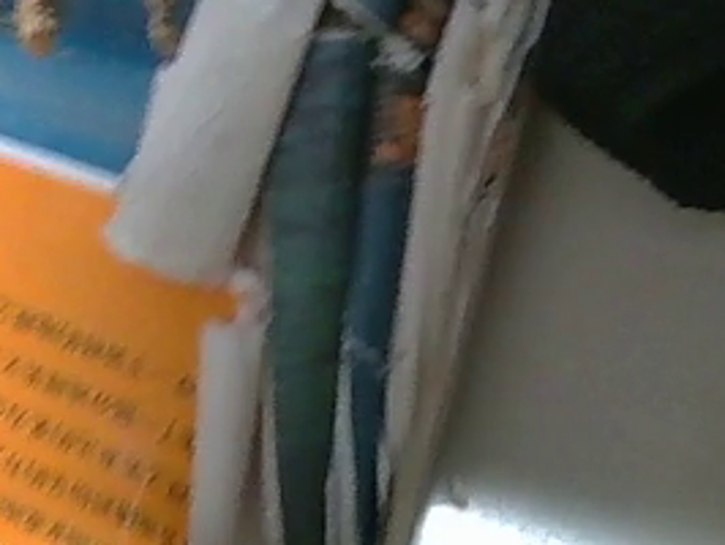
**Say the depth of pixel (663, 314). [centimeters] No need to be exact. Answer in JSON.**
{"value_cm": 10}

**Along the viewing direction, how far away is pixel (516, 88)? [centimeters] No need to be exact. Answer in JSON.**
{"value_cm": 10}

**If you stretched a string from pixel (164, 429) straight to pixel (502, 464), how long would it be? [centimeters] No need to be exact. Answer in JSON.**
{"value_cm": 3}

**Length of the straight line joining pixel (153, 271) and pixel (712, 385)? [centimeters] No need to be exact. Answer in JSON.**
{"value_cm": 6}

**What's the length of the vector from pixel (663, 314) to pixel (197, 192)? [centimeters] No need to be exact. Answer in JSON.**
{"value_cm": 5}

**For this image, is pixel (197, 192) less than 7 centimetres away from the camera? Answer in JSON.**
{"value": false}

